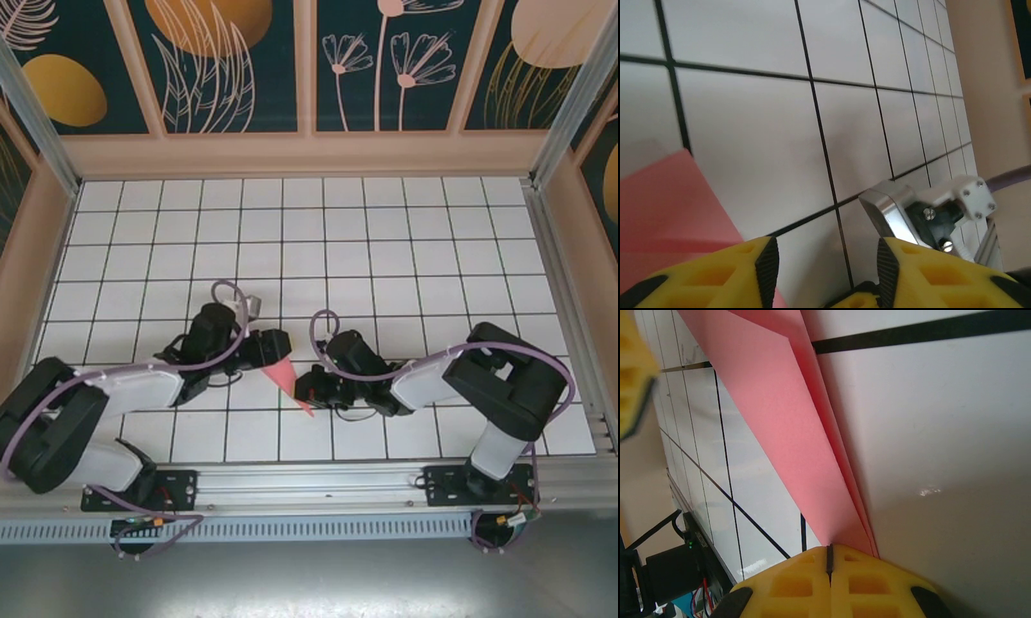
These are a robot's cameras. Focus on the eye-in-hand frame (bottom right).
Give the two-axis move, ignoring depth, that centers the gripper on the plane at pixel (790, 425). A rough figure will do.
Left: 1 centimetre, then up: 4 centimetres
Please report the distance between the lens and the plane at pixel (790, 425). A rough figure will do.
Approximately 9 centimetres
